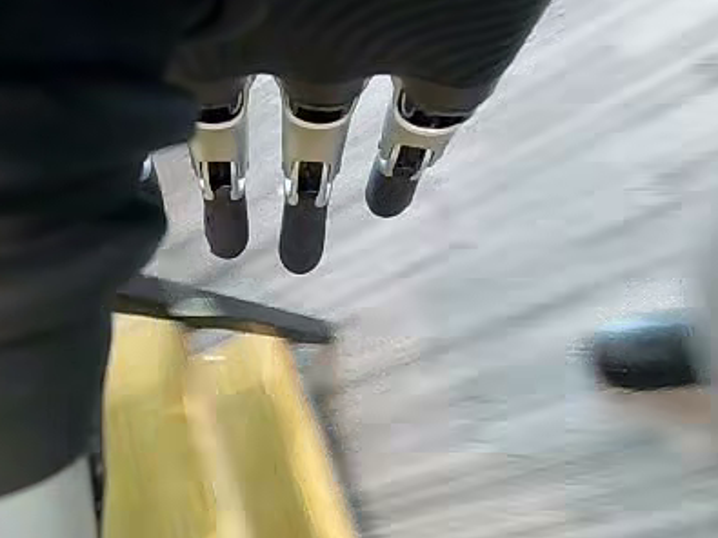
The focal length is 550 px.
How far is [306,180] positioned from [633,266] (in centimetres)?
47.7

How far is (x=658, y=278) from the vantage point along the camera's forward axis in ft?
1.76

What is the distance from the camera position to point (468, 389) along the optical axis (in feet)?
1.90

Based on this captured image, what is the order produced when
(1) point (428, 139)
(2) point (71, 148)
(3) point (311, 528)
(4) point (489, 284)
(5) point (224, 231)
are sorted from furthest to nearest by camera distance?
(4) point (489, 284) → (3) point (311, 528) → (5) point (224, 231) → (1) point (428, 139) → (2) point (71, 148)

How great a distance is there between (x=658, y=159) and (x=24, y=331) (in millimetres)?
593

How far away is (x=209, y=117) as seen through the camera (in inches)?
4.39

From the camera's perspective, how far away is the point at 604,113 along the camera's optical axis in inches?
22.56

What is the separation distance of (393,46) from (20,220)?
50 millimetres

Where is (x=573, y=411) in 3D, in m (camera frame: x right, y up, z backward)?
(0.192, -0.131, -0.543)

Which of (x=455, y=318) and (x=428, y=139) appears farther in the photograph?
(x=455, y=318)

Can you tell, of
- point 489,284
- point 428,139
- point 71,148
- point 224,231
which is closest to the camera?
point 71,148

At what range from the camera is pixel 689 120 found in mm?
547

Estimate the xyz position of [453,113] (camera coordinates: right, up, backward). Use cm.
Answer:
(1.9, 3.2, -12.0)

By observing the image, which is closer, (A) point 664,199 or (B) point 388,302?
(A) point 664,199

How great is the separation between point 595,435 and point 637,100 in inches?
12.25

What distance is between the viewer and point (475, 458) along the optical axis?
567 millimetres

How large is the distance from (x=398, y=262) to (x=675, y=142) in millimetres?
269

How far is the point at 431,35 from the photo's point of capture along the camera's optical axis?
71 millimetres

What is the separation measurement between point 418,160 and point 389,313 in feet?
1.57

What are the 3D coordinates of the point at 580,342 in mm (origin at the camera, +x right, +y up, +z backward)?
(200, -68, -550)

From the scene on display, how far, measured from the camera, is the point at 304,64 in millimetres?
73

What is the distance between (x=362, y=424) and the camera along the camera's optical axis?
2.002 ft

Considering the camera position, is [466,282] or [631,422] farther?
[466,282]
